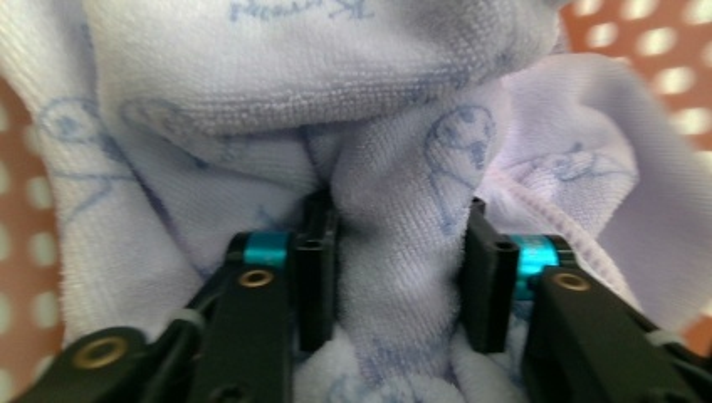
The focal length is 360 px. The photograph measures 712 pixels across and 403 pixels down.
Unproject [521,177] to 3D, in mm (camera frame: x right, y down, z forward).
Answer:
(55, -8, 121)

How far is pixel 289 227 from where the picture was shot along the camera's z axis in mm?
97

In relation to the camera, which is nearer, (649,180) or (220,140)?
(220,140)

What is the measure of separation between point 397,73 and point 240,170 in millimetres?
42

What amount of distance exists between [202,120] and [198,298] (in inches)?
1.36

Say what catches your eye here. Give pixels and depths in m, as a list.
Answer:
- printed towel [378, 108]: 0.075 m

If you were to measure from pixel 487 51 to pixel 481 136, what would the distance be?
0.061ft

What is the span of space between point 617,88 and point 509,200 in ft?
0.231

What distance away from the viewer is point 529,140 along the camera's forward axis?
0.419 feet

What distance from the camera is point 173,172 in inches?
3.37

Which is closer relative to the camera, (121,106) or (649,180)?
(121,106)

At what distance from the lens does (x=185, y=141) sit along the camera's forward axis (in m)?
0.078

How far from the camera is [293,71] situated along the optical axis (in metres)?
0.072

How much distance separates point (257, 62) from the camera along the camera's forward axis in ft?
0.237

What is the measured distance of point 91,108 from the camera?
0.271ft

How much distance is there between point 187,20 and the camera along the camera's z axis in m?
0.072

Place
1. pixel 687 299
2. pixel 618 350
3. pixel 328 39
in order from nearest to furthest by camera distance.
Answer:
pixel 618 350 → pixel 328 39 → pixel 687 299

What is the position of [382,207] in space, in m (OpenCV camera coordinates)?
(0.006, 0.002, 0.081)
